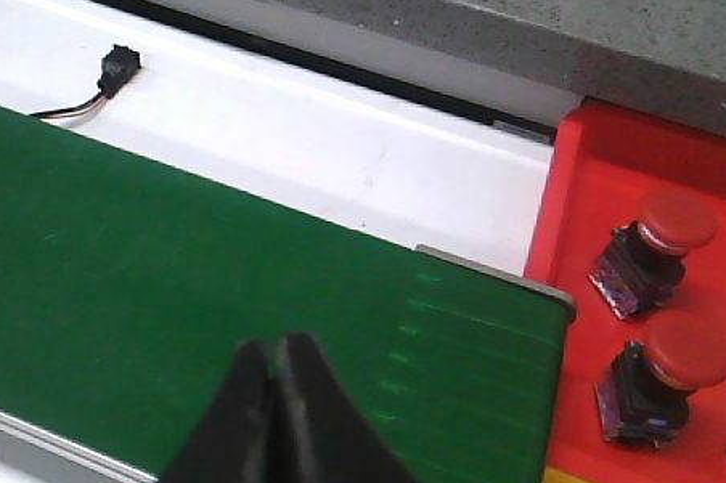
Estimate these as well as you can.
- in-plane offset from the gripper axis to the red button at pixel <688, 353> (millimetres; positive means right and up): (177, -120)
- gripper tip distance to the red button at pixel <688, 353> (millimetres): 295
